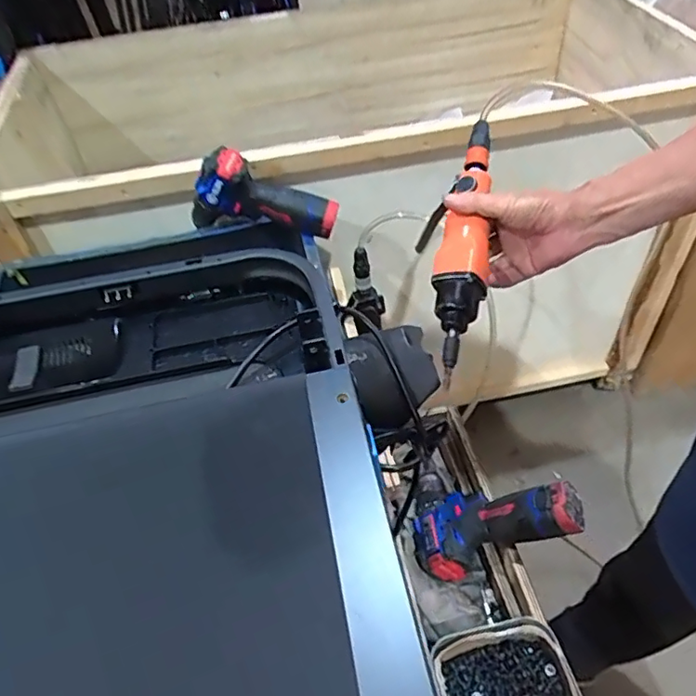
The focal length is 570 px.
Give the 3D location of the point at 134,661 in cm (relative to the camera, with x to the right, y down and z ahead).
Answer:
(-17.8, 26.1, 48.4)

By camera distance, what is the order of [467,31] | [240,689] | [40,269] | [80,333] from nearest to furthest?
[240,689] → [80,333] → [40,269] → [467,31]

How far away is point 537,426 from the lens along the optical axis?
1.474 m

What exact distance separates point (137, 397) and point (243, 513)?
144 millimetres

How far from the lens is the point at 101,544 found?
1.545ft

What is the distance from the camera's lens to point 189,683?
490 mm

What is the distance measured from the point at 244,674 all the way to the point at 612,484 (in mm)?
1101

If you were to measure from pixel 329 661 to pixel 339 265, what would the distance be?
0.675m

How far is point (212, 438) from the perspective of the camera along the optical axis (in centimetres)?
47.5

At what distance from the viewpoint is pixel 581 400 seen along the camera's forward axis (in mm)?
1503

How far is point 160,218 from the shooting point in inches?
35.56

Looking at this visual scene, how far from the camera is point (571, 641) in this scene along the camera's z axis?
0.942 m

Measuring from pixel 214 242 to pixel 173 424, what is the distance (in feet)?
1.545

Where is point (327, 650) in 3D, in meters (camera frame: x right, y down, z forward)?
(-0.018, 0.266, 0.510)

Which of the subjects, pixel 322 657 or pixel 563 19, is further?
pixel 563 19

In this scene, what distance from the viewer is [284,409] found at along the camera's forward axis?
480mm

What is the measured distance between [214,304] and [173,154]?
3.423 ft

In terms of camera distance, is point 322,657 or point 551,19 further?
point 551,19

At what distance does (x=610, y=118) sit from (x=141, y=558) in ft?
3.022

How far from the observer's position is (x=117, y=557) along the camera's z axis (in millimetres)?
477

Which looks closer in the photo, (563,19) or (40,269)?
(40,269)

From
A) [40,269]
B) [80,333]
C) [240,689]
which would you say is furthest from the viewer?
[40,269]

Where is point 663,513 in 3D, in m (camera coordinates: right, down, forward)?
(0.390, 0.204, 0.706)
